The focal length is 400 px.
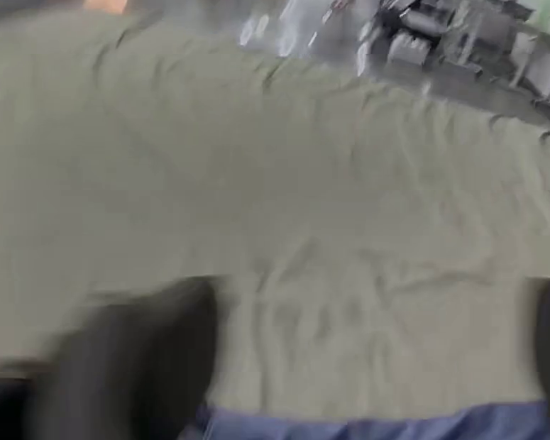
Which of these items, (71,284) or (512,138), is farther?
(512,138)

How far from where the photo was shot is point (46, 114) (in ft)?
1.932

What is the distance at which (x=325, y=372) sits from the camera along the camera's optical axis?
36.7 cm

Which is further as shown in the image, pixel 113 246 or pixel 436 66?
pixel 436 66

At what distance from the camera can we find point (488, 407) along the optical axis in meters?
0.346

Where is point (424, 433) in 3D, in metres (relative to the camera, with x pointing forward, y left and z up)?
(0.322, -0.116, -0.199)

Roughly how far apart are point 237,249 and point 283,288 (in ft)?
0.235

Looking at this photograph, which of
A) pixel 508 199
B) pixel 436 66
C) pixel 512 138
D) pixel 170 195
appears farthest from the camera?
pixel 436 66

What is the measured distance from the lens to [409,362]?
0.386m

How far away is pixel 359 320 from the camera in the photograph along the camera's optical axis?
1.382 ft

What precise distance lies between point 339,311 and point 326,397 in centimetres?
10.4

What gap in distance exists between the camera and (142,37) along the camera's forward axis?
934mm

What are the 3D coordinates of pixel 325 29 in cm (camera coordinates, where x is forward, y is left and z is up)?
(369.4, -45.7, 188.5)

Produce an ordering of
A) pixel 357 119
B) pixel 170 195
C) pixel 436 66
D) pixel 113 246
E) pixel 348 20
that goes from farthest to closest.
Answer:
pixel 348 20, pixel 436 66, pixel 357 119, pixel 170 195, pixel 113 246

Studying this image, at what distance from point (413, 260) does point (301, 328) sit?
0.194m

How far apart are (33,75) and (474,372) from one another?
2.727 feet

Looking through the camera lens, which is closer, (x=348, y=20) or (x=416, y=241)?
(x=416, y=241)

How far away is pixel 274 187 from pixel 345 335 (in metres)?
0.247

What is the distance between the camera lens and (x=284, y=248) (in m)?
0.486

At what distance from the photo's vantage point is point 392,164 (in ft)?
2.314

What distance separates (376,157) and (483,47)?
5322mm

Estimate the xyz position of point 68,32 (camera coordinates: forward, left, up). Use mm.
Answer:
(868, 540, 413)

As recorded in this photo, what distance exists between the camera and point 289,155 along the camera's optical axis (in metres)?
0.654
